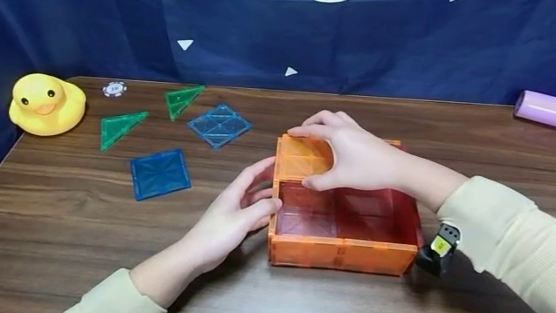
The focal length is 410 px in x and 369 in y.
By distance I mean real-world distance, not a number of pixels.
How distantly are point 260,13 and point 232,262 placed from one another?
1.209ft

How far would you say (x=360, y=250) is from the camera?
17.98 inches

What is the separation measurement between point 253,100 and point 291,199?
219mm

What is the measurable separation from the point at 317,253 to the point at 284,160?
123 millimetres

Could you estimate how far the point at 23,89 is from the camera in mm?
571

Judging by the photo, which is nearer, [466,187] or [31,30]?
[466,187]

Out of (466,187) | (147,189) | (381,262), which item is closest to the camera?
(466,187)

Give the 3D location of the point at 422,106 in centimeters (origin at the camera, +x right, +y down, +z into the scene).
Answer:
(24.7, -9.5, 70.1)

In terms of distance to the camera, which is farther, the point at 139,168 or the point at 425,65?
the point at 425,65

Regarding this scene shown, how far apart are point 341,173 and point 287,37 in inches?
10.85

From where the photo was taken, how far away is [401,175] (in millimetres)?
416

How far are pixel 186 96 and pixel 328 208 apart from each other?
322 mm

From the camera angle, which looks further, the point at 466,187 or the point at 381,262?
the point at 381,262

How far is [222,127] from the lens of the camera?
0.645m

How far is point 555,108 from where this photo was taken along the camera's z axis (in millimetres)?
637

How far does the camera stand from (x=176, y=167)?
0.591m

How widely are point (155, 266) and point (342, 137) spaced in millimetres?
240

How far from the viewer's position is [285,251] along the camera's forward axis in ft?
1.538

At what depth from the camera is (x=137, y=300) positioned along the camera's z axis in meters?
0.398

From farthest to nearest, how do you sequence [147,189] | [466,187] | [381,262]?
[147,189], [381,262], [466,187]

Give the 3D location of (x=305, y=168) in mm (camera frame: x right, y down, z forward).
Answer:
(34, 15, 502)

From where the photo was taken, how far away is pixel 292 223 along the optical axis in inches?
21.50

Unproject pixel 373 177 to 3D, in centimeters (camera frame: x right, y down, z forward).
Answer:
(9.7, 2.3, 42.7)
